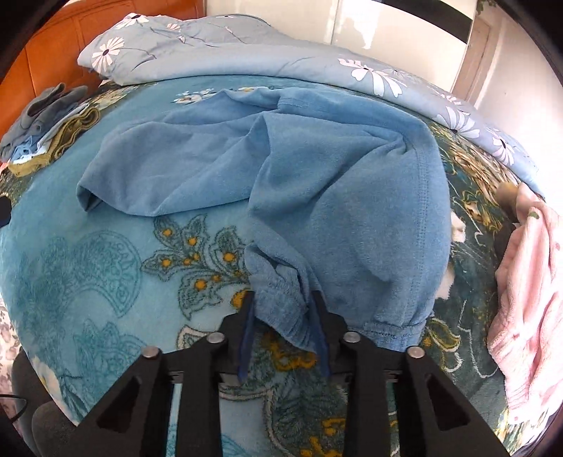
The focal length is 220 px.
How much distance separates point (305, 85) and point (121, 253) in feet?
1.59

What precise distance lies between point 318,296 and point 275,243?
41mm

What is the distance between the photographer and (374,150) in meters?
0.12

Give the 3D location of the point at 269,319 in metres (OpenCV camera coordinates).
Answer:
(-0.006, 0.042, 0.112)

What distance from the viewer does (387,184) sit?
0.10 metres

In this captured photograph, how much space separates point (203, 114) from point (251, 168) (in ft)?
0.40

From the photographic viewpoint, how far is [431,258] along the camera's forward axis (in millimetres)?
95

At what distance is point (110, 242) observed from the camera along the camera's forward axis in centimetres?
14.8

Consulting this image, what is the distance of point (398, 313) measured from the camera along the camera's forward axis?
99 millimetres

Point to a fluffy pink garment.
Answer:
(527, 281)

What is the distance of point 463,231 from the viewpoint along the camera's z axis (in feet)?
0.59

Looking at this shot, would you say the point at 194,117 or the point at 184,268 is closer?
the point at 184,268

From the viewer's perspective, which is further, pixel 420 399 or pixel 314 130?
pixel 314 130

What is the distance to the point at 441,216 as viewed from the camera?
0.09 meters

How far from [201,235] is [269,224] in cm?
5.7

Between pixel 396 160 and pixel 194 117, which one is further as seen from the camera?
pixel 194 117

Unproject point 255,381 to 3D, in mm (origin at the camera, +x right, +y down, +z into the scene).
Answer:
(-15, 82, 107)

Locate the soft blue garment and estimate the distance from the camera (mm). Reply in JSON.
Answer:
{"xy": [317, 168], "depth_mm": 127}

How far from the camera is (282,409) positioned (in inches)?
3.87
